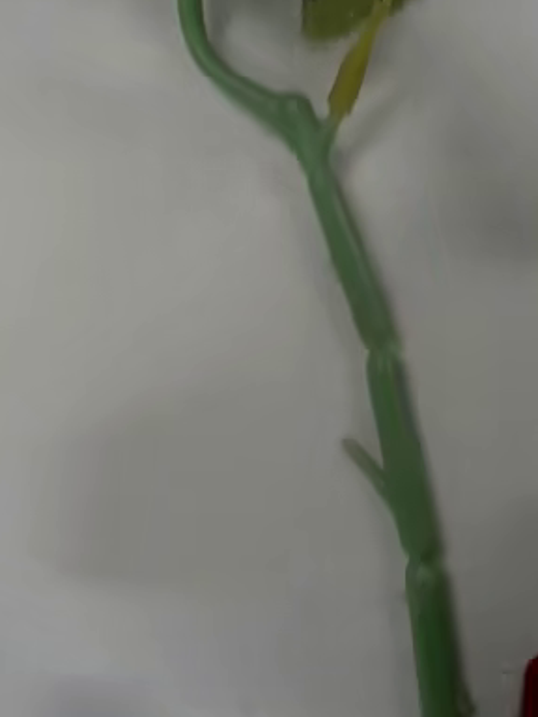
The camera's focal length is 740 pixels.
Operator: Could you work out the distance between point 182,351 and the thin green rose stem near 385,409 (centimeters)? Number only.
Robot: 3.7
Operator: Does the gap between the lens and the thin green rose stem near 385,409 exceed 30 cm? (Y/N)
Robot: N.
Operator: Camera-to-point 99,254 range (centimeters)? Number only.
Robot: 13.6
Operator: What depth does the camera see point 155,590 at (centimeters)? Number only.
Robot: 13.1
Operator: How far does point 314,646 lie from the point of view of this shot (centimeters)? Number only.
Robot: 12.4
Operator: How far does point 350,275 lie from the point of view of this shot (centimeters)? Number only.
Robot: 12.2
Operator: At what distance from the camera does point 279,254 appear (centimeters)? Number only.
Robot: 12.7
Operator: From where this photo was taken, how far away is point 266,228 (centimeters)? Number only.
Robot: 12.8
